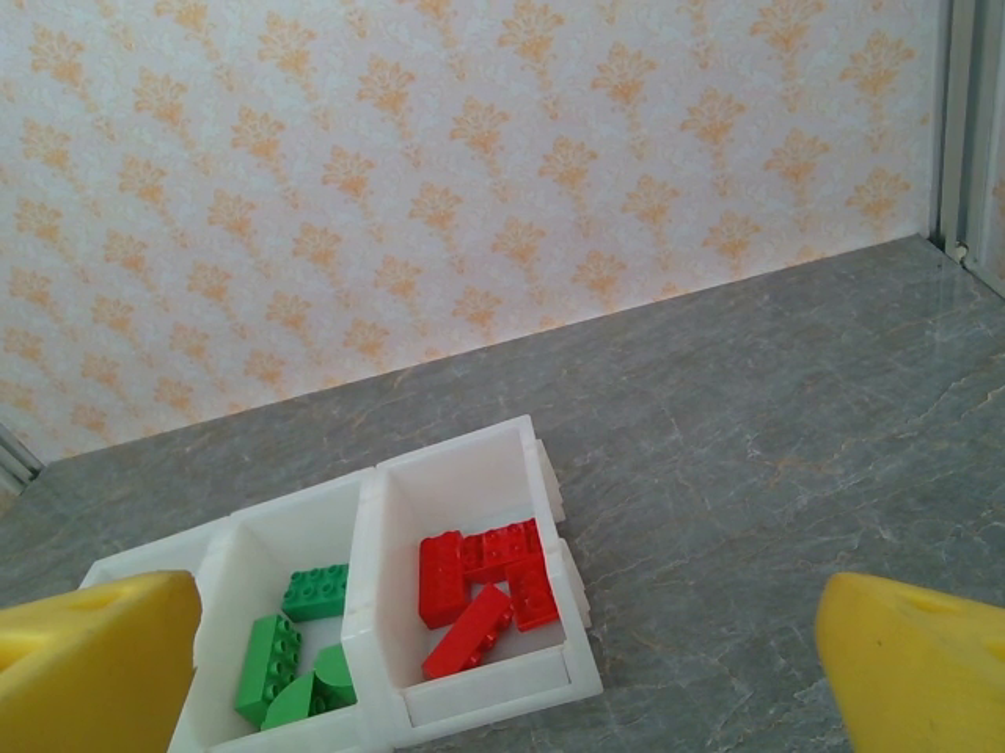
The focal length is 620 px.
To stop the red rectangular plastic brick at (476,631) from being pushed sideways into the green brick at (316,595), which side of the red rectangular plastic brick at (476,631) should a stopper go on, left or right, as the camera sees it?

Left.

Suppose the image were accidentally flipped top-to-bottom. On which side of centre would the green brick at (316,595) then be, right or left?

Left.

